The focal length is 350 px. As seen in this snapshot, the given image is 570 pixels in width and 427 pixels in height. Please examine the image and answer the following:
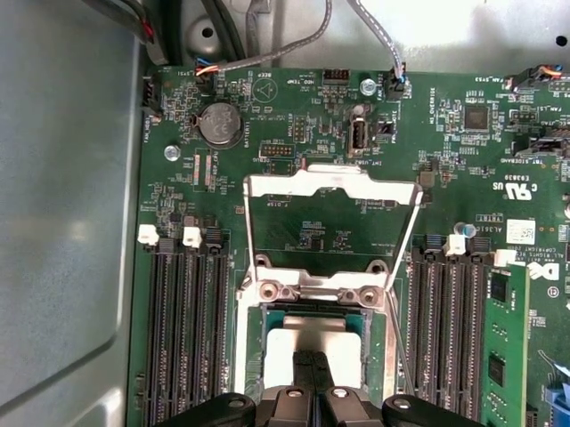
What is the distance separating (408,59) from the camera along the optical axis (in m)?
0.186

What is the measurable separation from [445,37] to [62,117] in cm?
18.5

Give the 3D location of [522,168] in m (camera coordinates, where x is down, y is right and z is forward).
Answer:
(-0.024, 0.113, 0.166)

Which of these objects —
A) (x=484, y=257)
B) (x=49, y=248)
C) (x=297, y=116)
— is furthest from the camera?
(x=297, y=116)

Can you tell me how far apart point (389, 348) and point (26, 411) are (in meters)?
0.143

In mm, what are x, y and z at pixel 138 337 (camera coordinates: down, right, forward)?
(59, -72, 171)

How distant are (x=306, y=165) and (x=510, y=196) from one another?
0.098 metres

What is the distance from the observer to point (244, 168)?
0.173 m

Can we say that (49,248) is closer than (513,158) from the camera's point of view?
Yes

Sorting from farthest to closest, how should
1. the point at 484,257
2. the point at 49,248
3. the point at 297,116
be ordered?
1. the point at 297,116
2. the point at 484,257
3. the point at 49,248

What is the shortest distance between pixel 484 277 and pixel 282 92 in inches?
5.08

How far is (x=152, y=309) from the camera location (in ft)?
0.558

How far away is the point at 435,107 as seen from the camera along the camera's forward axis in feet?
0.554

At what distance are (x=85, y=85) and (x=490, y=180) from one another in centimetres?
18.1

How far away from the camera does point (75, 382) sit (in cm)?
13.5

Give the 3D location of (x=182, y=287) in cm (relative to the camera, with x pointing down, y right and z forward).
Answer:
(3.4, -5.0, 16.9)

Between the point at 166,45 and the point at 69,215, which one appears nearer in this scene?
the point at 69,215

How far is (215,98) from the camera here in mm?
175

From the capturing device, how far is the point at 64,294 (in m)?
0.128

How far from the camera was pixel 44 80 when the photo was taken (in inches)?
4.44

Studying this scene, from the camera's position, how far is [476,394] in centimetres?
15.9

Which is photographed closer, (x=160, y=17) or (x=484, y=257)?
(x=484, y=257)

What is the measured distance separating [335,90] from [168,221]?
104mm
